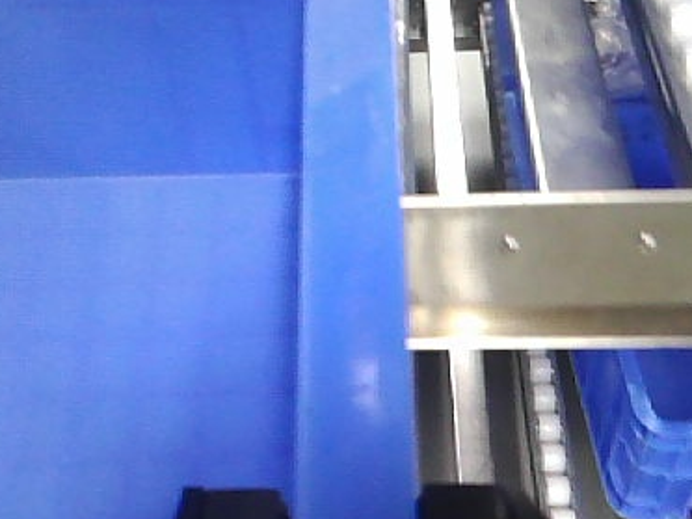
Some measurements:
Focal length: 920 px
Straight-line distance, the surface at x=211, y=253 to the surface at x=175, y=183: 2.8 centimetres.
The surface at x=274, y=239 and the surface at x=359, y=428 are 23.8 centimetres apart.
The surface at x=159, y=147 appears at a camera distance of 31.0 centimetres.
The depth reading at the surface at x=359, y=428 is 10.6 centimetres.
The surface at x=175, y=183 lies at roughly 32.9 centimetres from the camera.
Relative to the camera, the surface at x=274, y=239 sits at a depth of 34.1 centimetres.
